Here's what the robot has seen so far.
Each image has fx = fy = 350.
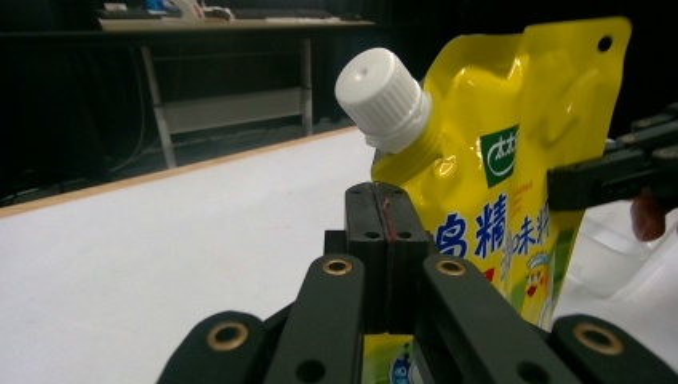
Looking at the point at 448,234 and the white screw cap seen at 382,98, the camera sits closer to the white screw cap seen at 382,98.
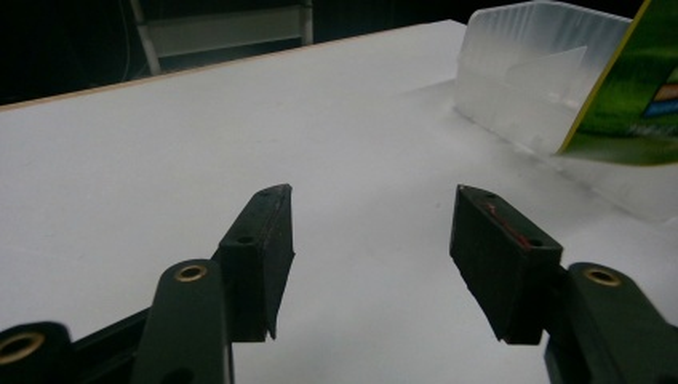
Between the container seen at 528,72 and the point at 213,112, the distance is 30.9 cm.
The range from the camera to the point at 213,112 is 35.0 cm.
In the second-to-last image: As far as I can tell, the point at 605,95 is 15.7 cm from the camera.
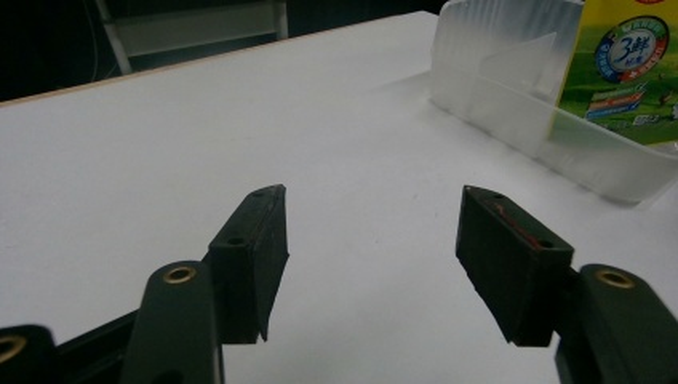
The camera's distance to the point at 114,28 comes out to 134.5 cm.
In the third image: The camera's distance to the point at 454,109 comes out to 34.9 cm.
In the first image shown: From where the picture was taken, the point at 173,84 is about 154.1 cm away.
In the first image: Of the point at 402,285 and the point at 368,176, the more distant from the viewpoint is the point at 368,176.
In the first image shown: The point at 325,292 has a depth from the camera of 6.5 cm.
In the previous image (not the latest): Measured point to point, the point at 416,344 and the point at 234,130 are 24.5 cm apart.
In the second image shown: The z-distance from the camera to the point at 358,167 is 29.2 cm.
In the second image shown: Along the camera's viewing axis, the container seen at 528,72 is 32.7 cm out.
